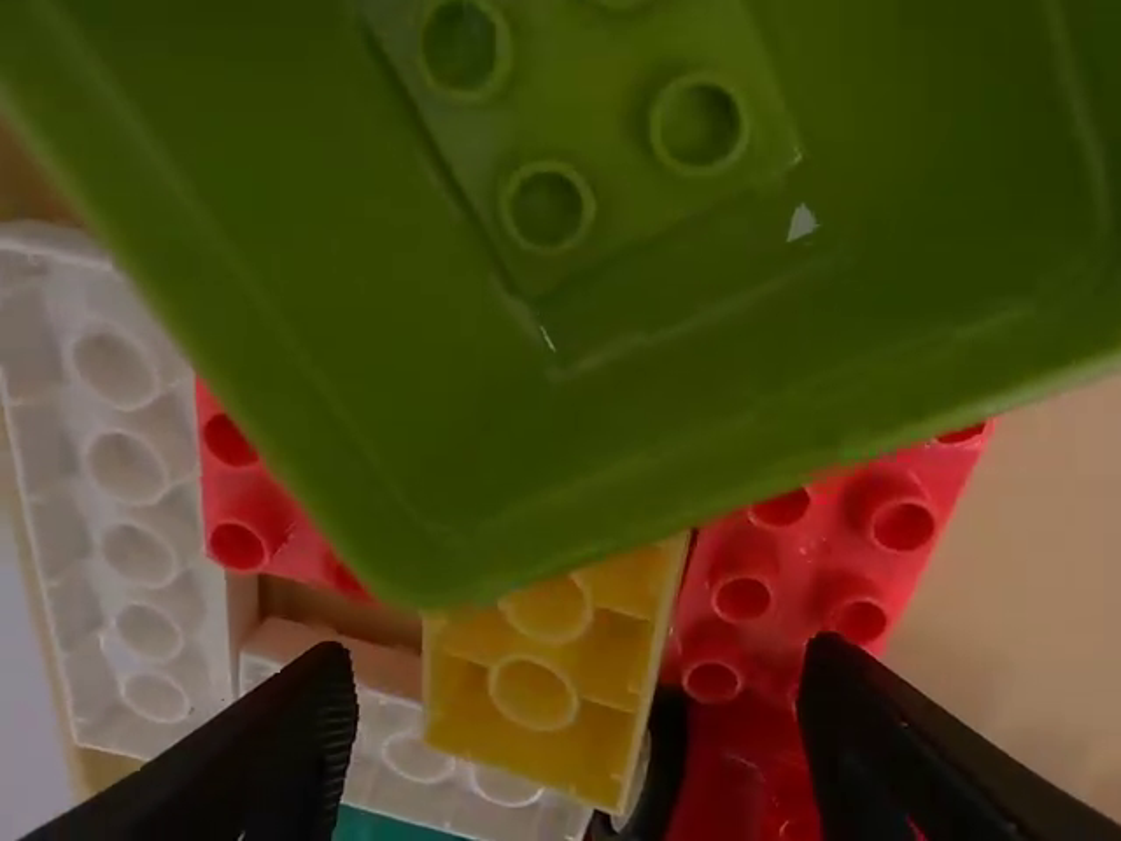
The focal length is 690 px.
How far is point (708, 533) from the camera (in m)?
0.096
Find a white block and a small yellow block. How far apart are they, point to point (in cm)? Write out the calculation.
White block: pixel (123, 472), depth ≈ 10.6 cm
Small yellow block: pixel (535, 684), depth ≈ 9.1 cm
Offset in the image plane ≈ 7.1 cm
Depth offset = 10.6 − 9.1 = 1.5 cm
Distance = √(offset in the image plane² + depth offset²) = √(7.1² + 1.5²) = 7.3 cm
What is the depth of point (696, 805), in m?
0.102
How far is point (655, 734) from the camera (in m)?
0.110
